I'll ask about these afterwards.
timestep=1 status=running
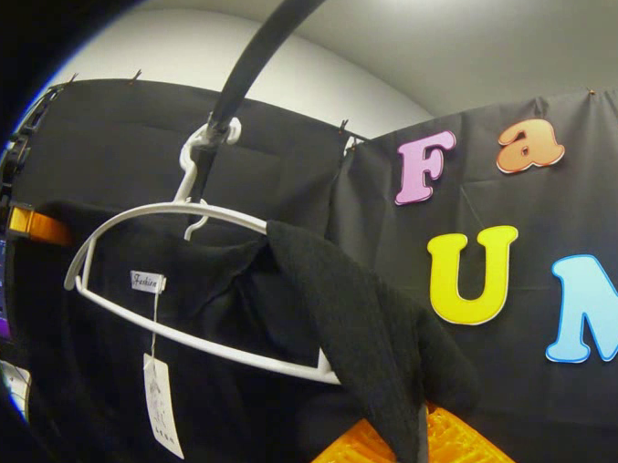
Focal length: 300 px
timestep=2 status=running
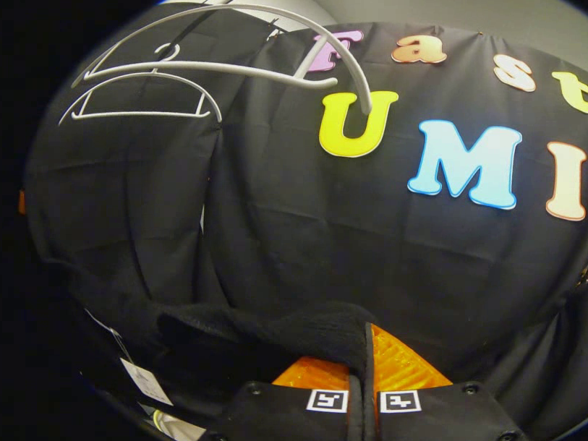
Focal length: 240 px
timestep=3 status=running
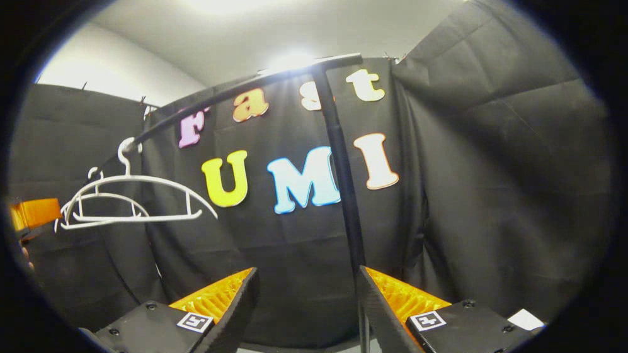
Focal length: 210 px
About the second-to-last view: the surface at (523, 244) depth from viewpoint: 40.8 centimeters.
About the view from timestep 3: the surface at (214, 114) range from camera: 107.4 centimeters.
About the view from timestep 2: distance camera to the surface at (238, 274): 105.7 centimeters.
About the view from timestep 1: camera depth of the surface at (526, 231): 58.2 centimeters.
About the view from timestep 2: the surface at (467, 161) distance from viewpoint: 51.4 centimeters.
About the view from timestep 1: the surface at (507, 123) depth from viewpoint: 74.8 centimeters.
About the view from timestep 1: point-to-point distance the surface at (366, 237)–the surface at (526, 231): 59.9 centimeters.
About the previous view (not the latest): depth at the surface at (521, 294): 40.3 centimeters.
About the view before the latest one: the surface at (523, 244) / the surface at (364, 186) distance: 55.3 centimeters.
